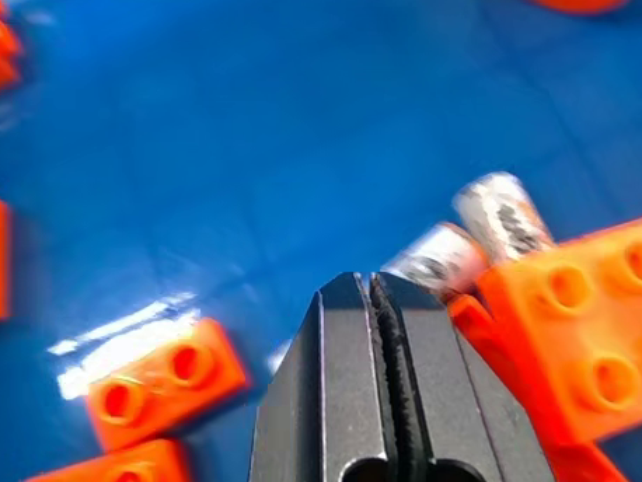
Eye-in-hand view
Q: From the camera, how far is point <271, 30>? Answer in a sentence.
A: I'd say 0.157 m.
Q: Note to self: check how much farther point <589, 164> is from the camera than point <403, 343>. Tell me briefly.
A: By about 0.059 m.
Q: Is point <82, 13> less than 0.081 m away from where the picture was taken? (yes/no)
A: no
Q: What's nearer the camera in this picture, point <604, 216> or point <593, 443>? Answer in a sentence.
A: Point <593, 443> is nearer the lens.
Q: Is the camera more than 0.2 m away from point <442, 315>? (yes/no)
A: no
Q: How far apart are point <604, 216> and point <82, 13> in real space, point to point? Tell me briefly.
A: Straight line: 0.157 m.
